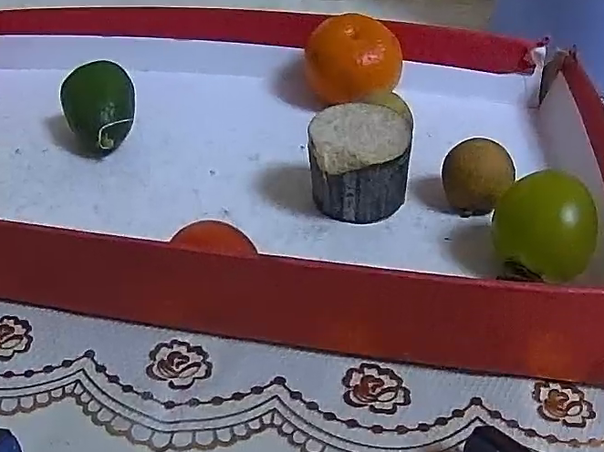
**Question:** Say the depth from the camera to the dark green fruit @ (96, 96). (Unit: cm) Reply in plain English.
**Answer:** 25.7 cm, roughly.

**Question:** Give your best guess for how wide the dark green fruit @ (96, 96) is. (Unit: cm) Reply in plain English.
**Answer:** Something like 2.9 cm.

